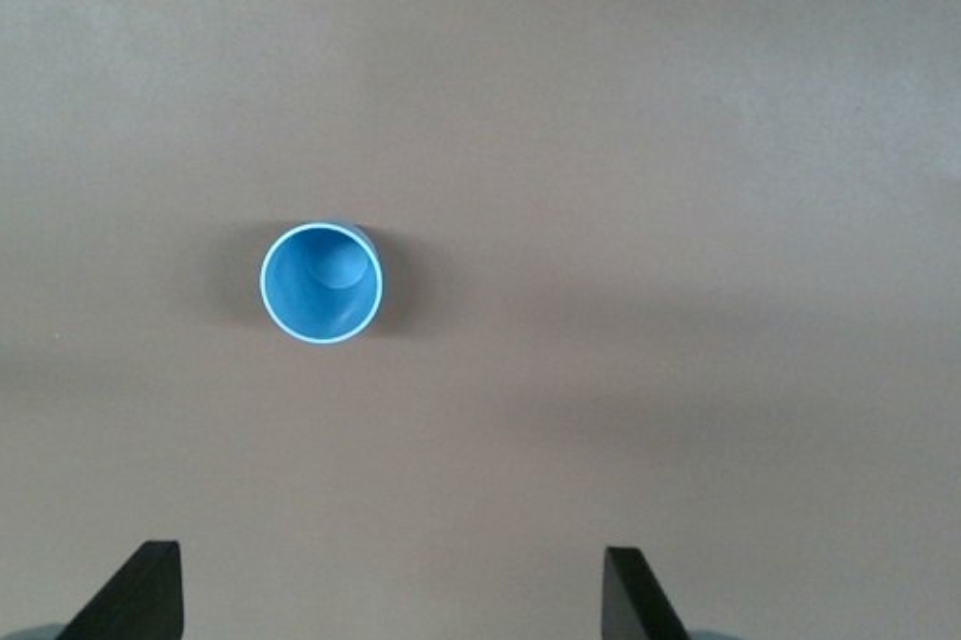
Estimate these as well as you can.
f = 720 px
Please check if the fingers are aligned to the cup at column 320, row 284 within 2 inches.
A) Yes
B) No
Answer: B)
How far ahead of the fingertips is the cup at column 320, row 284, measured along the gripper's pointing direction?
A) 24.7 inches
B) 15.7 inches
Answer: B)
